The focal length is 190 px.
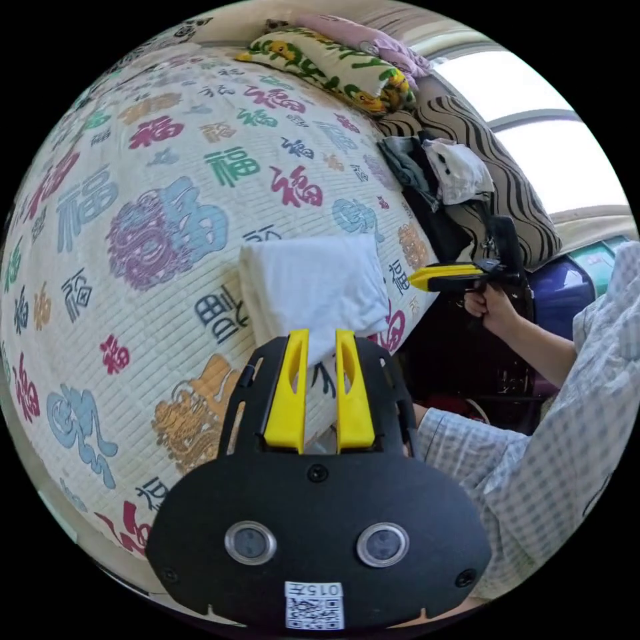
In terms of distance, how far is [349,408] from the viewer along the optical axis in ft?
0.235

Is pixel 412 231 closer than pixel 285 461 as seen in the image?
No

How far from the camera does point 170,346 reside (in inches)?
7.28

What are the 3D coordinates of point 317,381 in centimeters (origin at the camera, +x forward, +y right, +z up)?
(27.9, -0.7, -8.3)

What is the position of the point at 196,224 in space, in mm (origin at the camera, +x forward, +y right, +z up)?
(202, -176, 143)

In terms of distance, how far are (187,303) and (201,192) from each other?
0.576ft

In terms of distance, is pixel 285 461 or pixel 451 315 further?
pixel 451 315

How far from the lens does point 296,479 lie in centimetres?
4.4

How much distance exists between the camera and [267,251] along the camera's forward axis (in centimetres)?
22.1

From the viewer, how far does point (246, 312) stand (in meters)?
0.240

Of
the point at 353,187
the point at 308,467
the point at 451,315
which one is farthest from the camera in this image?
the point at 451,315

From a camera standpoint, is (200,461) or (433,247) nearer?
(200,461)

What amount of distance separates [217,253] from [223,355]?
0.137 metres

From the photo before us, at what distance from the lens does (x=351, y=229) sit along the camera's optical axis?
14.23 inches

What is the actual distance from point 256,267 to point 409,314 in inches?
15.00

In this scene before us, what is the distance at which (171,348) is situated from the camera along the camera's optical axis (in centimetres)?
18.6

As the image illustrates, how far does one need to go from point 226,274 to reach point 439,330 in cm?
87.2

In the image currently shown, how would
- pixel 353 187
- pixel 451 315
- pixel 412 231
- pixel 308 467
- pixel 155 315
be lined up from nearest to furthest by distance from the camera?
pixel 308 467, pixel 155 315, pixel 353 187, pixel 412 231, pixel 451 315

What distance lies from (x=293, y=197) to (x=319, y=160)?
16.5 cm

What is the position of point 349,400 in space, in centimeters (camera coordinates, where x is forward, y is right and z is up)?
(7.5, 1.1, -3.1)

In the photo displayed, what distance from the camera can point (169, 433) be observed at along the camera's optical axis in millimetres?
168

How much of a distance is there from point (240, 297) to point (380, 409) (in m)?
0.226

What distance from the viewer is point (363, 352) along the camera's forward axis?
0.099m
